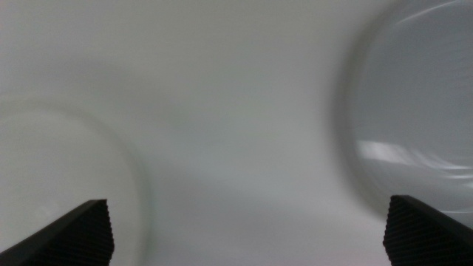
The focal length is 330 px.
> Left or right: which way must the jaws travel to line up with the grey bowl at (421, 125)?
right
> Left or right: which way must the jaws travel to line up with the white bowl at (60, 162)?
left
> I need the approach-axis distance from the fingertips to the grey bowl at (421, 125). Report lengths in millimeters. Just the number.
147
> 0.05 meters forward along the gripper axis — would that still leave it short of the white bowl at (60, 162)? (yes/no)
Yes
